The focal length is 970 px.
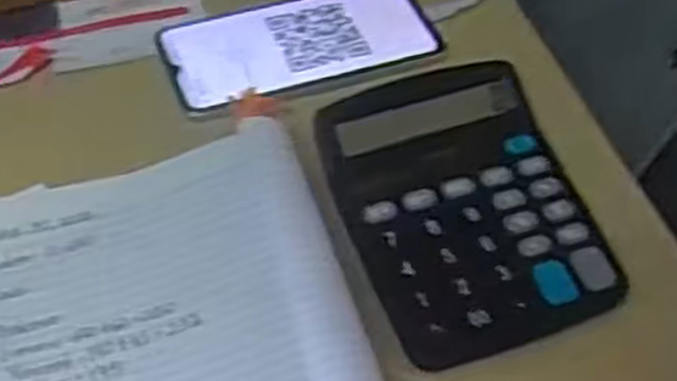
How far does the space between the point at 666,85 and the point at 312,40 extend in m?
0.573

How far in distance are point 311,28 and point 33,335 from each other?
0.240m

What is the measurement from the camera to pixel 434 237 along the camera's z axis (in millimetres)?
460

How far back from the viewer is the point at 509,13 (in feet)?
1.905

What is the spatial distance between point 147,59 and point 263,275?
181 mm

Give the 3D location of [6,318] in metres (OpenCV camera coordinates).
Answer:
(-0.150, 0.058, 0.439)

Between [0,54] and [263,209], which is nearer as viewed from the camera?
[263,209]

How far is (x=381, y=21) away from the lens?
572 millimetres

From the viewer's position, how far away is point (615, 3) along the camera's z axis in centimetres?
105.4

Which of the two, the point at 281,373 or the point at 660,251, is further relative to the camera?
the point at 660,251

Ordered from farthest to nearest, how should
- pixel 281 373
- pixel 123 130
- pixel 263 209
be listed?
pixel 123 130
pixel 263 209
pixel 281 373

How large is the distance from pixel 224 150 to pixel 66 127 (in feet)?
0.347

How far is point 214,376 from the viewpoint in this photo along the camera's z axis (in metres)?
0.416

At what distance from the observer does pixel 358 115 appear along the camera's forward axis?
0.481m

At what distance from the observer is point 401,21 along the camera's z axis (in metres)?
0.571

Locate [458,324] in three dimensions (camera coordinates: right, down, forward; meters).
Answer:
(0.054, 0.061, 0.439)

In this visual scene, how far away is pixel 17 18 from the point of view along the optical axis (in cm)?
56.9

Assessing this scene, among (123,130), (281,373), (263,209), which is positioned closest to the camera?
(281,373)

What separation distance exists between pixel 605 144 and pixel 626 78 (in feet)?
1.835

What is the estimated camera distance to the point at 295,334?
416mm

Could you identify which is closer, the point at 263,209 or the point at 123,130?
the point at 263,209

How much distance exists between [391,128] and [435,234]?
0.058m

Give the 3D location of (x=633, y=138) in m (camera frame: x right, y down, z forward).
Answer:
(0.327, -0.058, 1.068)
